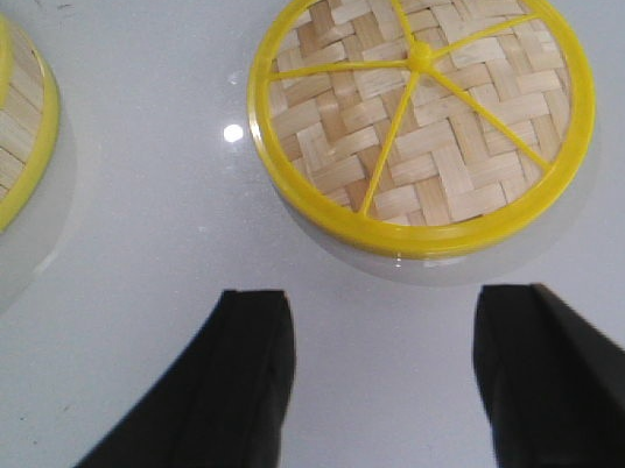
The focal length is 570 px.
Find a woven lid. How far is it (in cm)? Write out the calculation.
Location: (421, 98)
Edges: (248, 105), (592, 105)
Apparent span = 592 − 248 = 344 px
Physical span ≈ 21.5 cm
Depth = focal length × physical span / apparent span = 570 × 21.5 / 344 = 35.6 cm
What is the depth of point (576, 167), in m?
0.342
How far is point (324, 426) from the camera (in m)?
0.301
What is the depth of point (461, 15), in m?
0.373
